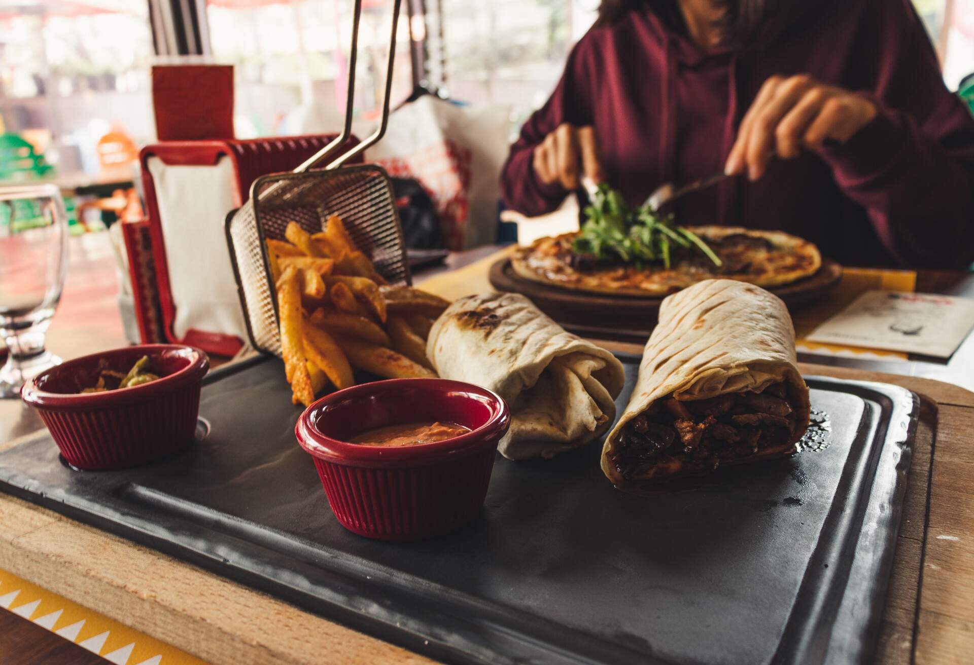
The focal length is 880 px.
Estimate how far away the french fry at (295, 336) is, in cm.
45.8
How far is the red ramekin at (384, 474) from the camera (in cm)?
33.8
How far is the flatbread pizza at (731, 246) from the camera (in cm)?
66.1
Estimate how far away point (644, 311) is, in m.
0.59
